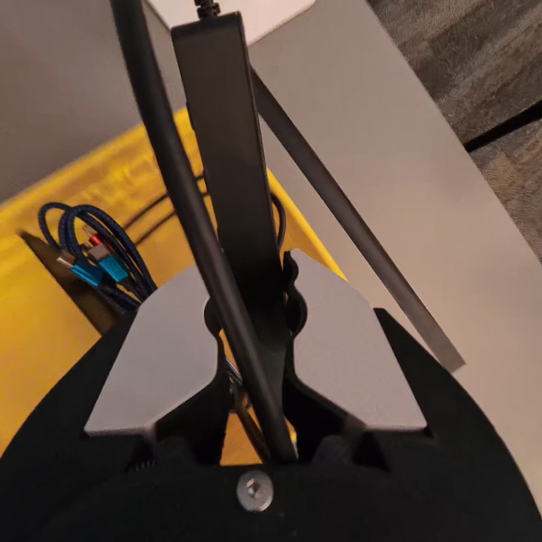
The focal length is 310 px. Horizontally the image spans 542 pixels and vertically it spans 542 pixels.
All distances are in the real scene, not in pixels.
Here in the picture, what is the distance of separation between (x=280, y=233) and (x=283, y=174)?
0.404ft

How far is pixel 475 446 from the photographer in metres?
0.061

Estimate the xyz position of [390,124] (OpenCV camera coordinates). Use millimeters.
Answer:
(129, -159, 346)

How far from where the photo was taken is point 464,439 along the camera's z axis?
0.063 meters

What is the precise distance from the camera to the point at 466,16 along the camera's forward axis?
1290mm

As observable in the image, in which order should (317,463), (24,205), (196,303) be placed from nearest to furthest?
(317,463) < (196,303) < (24,205)

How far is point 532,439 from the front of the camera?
40.8 cm

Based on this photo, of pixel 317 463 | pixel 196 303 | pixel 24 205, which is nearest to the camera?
pixel 317 463

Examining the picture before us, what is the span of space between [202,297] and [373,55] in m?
0.370

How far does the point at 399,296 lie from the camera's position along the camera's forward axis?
1.110 ft

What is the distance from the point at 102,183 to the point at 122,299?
78 mm

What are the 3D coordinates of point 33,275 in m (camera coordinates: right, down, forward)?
(-0.194, 0.004, 0.246)

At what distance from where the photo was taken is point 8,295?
0.240 metres

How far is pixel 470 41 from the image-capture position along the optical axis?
4.222ft

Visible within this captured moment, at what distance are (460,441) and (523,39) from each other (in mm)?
1919

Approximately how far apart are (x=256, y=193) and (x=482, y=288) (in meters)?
0.355

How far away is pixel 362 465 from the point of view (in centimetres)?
6.6

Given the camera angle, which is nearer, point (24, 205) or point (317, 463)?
point (317, 463)

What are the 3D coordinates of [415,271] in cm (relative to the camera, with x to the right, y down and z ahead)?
(15.5, 0.1, 34.4)

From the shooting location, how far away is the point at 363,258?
331 mm

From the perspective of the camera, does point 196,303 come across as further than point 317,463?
Yes

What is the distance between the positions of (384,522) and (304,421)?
1.08 inches
